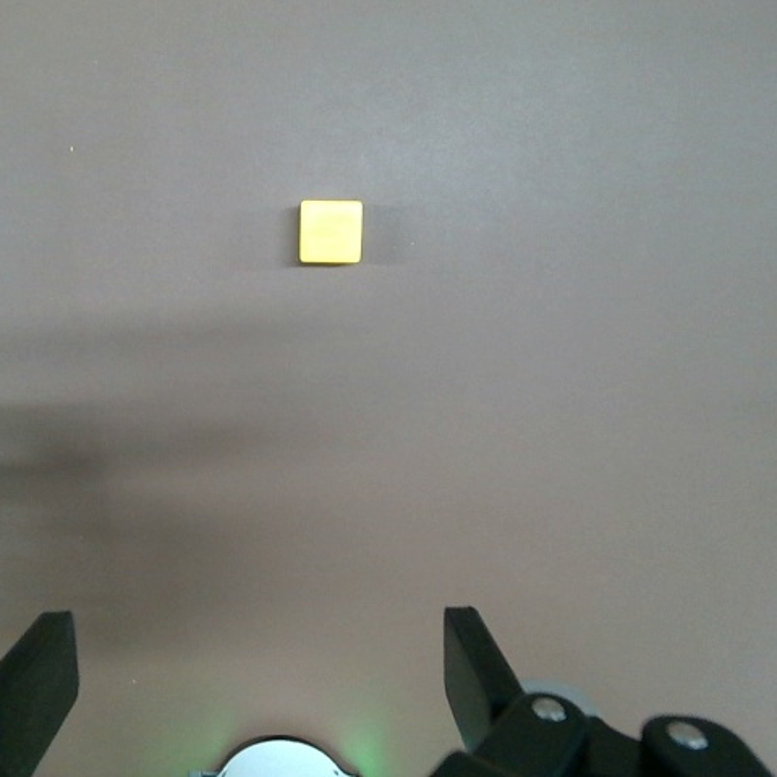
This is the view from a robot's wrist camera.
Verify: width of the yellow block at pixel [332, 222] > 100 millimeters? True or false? False
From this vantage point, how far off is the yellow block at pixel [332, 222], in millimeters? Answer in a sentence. Relative to the camera, the yellow block at pixel [332, 222] sits at a depth of 519 millimeters.
